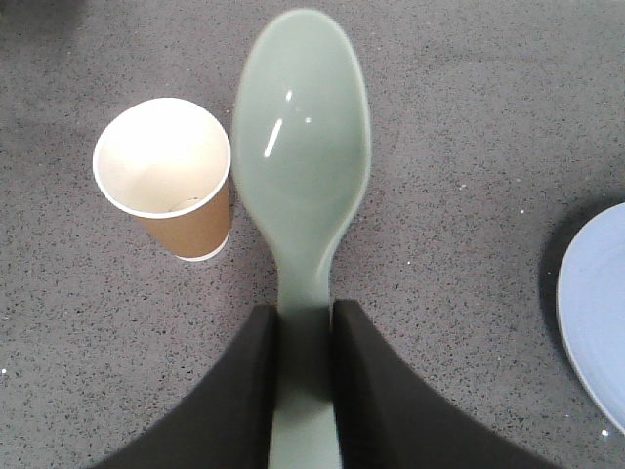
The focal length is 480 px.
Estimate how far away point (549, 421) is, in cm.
37.4
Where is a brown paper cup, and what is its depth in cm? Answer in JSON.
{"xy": [161, 156], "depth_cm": 36.6}
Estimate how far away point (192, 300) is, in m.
0.41
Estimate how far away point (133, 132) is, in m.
0.34
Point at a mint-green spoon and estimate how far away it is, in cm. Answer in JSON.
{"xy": [300, 121], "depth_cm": 13.2}
